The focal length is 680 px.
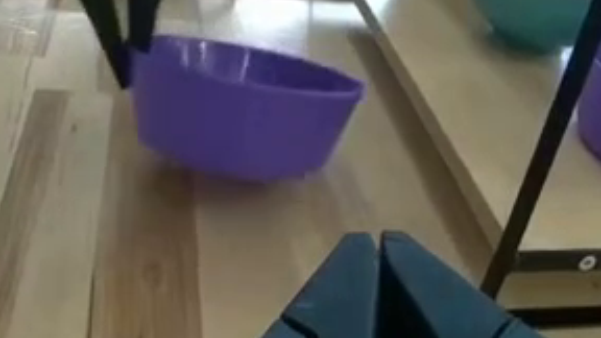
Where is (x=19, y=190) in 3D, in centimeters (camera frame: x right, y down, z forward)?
(-13.1, 1.0, 32.3)

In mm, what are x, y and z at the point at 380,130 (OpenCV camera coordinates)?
(49, -23, 411)

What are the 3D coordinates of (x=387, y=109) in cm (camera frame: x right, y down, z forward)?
(5.5, -3.8, 43.0)

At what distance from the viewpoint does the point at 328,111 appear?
30.1 centimetres

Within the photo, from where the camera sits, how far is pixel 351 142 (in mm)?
396

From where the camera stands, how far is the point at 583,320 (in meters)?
0.300

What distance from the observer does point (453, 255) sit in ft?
1.071

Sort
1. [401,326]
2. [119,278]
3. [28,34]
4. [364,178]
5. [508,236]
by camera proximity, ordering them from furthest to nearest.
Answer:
[28,34]
[364,178]
[119,278]
[508,236]
[401,326]

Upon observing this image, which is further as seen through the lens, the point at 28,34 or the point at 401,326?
the point at 28,34

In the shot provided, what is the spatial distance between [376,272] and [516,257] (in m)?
0.196

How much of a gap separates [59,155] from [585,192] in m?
0.255

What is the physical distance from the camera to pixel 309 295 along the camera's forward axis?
81mm

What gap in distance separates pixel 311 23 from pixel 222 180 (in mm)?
210

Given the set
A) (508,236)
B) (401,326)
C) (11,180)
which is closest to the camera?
(401,326)

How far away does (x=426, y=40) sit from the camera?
0.416m

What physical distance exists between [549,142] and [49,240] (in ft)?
0.686

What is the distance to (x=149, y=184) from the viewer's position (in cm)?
34.1

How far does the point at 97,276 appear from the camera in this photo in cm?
28.7

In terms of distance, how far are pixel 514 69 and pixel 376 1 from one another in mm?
111

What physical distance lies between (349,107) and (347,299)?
23.8cm

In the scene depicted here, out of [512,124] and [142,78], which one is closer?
[142,78]

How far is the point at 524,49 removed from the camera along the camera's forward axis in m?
0.412

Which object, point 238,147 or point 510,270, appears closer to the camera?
point 510,270
